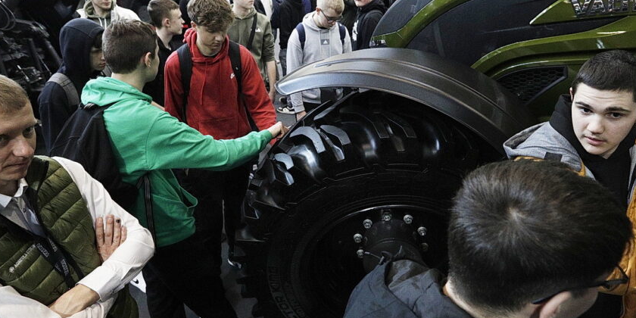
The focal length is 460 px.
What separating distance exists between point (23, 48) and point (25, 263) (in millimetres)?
3913

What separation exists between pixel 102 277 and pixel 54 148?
79cm

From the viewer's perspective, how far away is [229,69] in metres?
2.84

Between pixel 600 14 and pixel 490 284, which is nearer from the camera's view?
pixel 490 284

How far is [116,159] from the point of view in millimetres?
1923

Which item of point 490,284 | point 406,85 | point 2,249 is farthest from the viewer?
point 406,85

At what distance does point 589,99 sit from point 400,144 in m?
0.65

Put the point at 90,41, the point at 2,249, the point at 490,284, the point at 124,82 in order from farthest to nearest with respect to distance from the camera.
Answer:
the point at 90,41, the point at 124,82, the point at 2,249, the point at 490,284

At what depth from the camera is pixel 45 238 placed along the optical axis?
1.45m

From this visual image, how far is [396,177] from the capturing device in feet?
5.78

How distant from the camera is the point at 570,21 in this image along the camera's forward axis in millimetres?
1917

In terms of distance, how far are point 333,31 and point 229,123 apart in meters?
1.72

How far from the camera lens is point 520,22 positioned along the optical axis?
2013mm

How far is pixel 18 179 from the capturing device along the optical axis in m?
1.38

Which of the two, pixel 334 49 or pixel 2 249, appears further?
pixel 334 49

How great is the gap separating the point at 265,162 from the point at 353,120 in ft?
1.36

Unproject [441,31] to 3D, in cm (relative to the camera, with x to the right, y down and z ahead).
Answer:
(62, -64, 226)

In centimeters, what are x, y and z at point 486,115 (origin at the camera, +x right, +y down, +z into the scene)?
(62, -16, 167)

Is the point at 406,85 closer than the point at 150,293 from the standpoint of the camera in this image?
Yes

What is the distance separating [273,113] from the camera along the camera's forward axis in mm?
3034

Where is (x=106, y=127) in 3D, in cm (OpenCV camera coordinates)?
(-84, -13, 187)

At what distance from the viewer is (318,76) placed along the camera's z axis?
6.00ft

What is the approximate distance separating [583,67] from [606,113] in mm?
166
